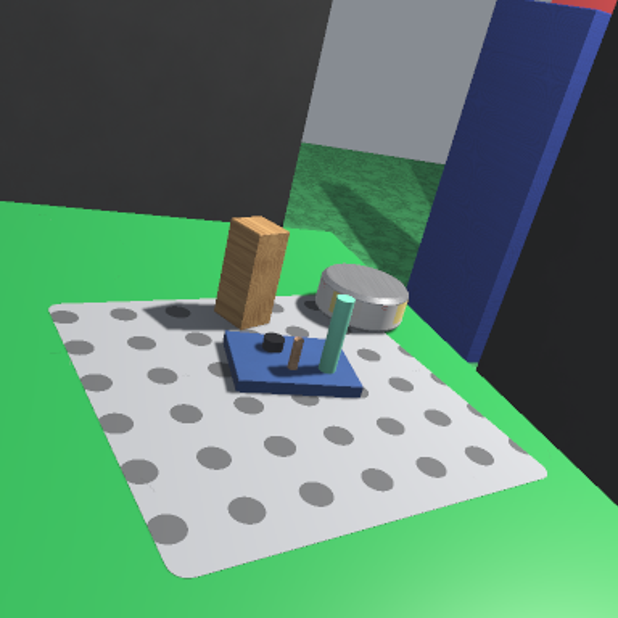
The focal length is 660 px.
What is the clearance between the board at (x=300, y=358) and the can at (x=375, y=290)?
About 2 inches
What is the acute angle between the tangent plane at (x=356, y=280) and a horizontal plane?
About 0°
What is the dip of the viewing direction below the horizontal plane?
About 24°
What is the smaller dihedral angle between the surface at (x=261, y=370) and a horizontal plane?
About 0°
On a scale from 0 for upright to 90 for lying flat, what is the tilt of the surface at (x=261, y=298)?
About 0°
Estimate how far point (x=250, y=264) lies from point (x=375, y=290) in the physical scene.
About 5 inches
